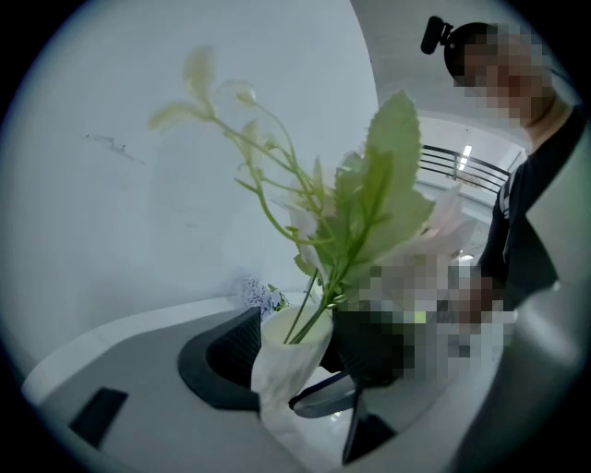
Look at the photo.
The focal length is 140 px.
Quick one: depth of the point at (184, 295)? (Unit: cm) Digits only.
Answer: 28.0
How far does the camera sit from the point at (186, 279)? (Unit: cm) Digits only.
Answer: 28.0
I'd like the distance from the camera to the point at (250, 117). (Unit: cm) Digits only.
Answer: 25.9
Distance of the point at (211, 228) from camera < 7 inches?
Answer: No.
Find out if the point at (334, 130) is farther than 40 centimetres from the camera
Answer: Yes.
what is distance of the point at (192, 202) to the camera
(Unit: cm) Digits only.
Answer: 24.8
